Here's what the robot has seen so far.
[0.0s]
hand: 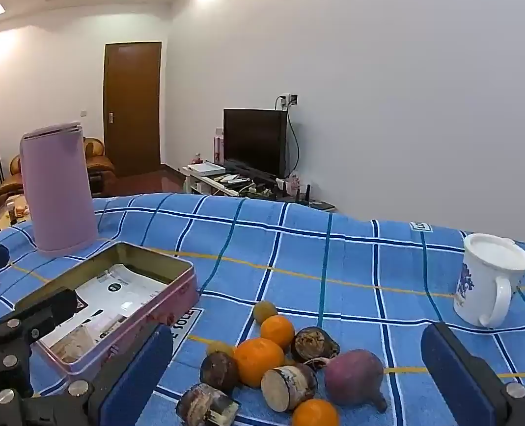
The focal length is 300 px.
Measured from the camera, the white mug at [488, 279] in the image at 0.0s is 27 cm away.
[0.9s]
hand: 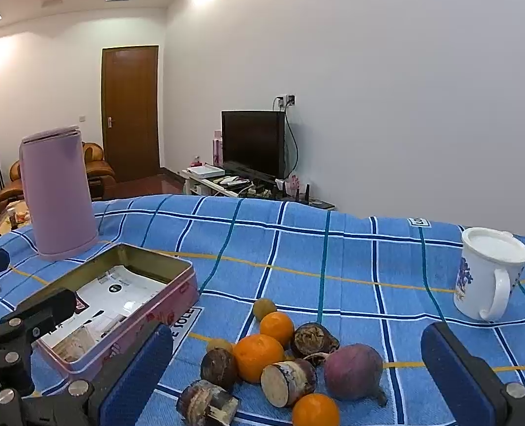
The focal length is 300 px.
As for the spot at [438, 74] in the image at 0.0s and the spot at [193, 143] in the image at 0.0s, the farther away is the spot at [193, 143] in the image at 0.0s.
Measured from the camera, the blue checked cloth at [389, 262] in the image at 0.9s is 41 cm away.
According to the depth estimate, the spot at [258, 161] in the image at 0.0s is 211 cm from the camera.
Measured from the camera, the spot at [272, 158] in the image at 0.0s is 198 cm away.
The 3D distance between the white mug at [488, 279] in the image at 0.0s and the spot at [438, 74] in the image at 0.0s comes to 118 cm.
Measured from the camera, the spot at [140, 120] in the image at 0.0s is 407 cm away.
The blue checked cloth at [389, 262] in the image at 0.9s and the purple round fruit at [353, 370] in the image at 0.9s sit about 24 cm from each other.
